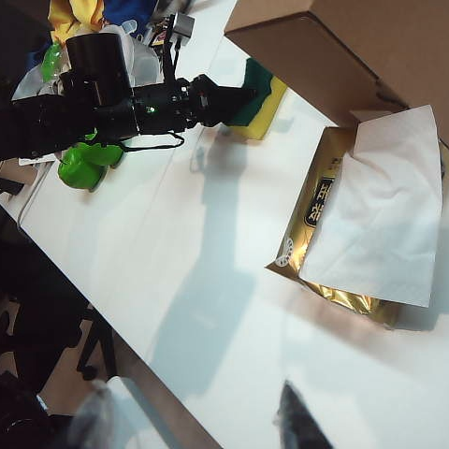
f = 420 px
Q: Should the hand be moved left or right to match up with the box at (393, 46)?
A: right
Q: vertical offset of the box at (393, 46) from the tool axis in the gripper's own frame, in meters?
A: 0.04 m up
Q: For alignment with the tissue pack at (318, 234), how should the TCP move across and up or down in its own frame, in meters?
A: 0.06 m right / 0.09 m down
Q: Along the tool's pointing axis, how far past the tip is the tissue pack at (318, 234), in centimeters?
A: 21 cm
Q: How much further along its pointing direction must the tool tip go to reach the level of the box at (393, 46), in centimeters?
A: 22 cm
